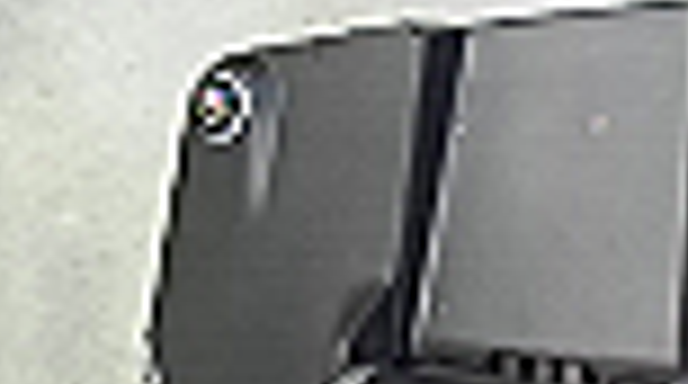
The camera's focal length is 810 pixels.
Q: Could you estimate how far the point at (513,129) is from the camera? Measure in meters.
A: 0.55 metres
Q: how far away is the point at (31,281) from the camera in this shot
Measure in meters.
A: 1.28 metres
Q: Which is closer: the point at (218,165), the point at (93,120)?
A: the point at (218,165)
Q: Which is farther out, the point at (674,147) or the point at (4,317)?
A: the point at (4,317)
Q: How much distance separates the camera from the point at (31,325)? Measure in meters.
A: 1.27 metres
